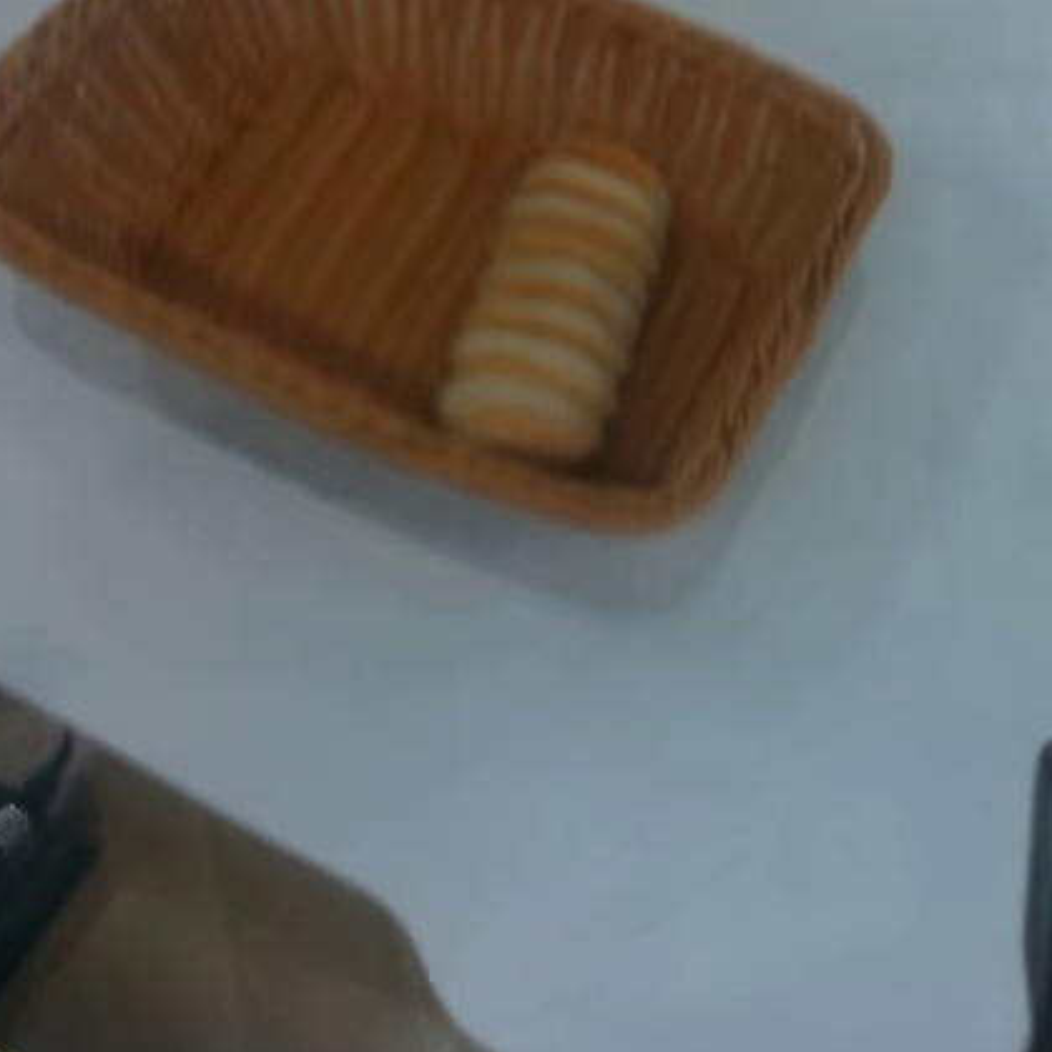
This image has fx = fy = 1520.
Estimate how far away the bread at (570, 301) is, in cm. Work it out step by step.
Real size: about 5.9 cm
Edge pixels: (484, 274), (639, 323)
Size in pixels = sqrt((639 - 484)^2 + (323 - 274)^2) = 163 px
Depth = focal length * real size / size in pixels = 1520 * 5.9 / 163 = 55.0 cm
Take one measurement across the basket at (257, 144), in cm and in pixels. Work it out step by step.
Real size: about 29.9 cm
Edge pixels: (61, 7), (794, 367)
Size in pixels = sqrt((794 - 61)^2 + (367 - 7)^2) = 817 px
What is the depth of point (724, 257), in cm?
62.7
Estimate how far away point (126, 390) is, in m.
0.590
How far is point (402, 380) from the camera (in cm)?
59.6
